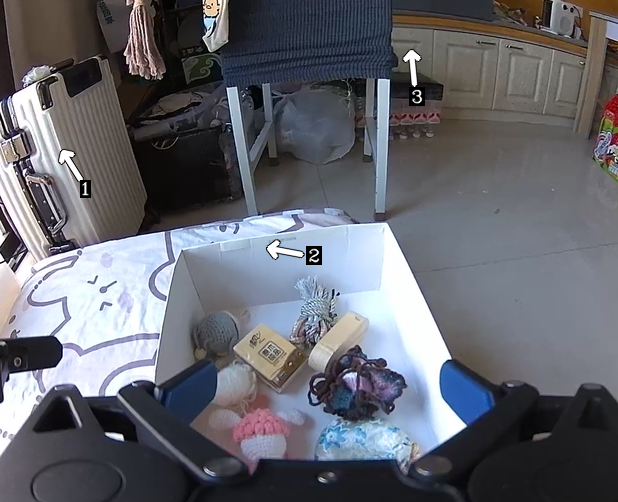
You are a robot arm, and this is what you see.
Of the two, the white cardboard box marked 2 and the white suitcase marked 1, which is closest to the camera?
white cardboard box

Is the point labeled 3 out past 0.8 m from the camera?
yes

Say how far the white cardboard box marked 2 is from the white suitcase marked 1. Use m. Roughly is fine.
0.47

